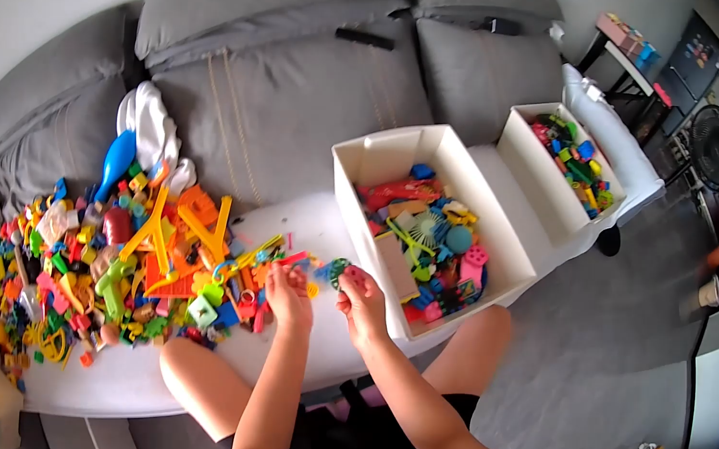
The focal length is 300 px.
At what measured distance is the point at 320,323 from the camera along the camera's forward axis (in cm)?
57.9

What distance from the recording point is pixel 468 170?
647 millimetres

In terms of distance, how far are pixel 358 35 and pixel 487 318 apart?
2.380 ft

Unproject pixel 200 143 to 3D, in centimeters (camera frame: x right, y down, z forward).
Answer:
(-36.5, -18.8, 59.8)

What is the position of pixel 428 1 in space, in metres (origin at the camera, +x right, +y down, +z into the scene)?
(0.222, -0.639, 0.661)

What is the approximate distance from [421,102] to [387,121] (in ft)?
0.55

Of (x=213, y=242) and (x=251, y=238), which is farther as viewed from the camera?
(x=251, y=238)

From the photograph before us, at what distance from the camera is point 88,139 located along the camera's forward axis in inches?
18.65

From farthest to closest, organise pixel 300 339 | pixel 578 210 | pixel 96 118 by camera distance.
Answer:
1. pixel 578 210
2. pixel 96 118
3. pixel 300 339

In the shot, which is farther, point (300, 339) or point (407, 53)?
point (407, 53)

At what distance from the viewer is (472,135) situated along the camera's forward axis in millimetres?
872

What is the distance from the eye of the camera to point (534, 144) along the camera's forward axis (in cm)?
69.9

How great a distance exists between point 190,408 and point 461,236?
679mm

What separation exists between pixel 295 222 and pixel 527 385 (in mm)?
1139

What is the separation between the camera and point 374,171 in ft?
2.32

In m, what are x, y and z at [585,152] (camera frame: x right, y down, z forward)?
(0.738, -0.218, 0.725)

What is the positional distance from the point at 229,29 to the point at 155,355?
79.5cm

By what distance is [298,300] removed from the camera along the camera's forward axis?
438mm

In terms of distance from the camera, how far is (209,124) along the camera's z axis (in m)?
0.58

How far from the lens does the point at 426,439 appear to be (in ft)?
1.11

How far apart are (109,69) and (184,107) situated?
252 mm

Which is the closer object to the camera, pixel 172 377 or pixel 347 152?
pixel 172 377

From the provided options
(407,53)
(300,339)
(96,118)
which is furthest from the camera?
(407,53)
